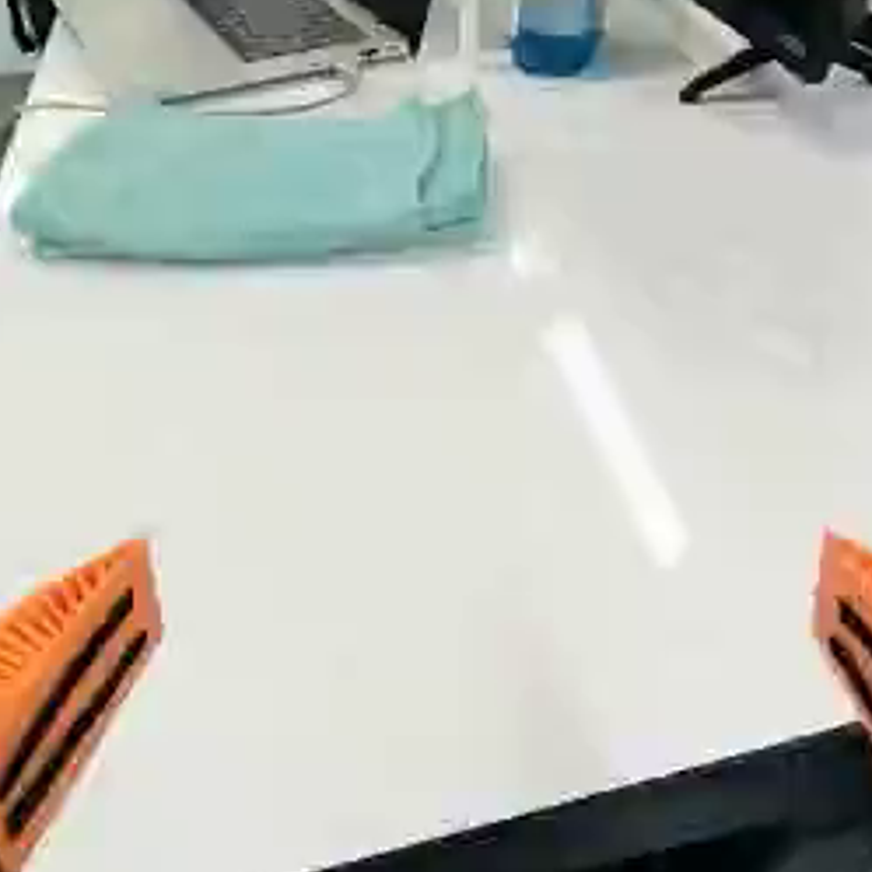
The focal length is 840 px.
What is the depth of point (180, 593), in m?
0.260
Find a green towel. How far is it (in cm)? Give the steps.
Pixel: (166, 183)
Endpoints: (25, 190), (483, 175)
Apparent size = sqrt((483 - 25)**2 + (190 - 175)**2) = 458 px
Actual size ~ 23.7 cm
Distance from the camera = focal length * actual size / apparent size = 840 * 23.7 / 458 = 43.5 cm
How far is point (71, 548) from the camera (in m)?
0.274
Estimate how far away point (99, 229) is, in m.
0.411
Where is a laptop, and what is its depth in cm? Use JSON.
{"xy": [337, 1], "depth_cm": 70.0}
